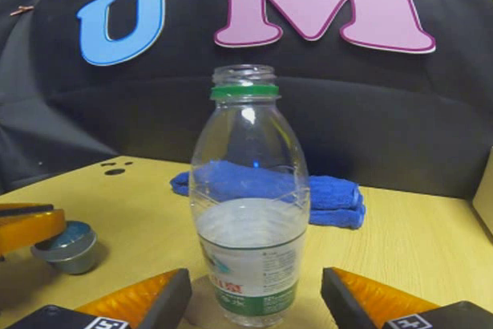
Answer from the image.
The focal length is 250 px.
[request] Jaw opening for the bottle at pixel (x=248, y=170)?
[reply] approximately 6.5 cm
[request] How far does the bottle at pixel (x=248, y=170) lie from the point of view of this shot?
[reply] approximately 12.1 cm
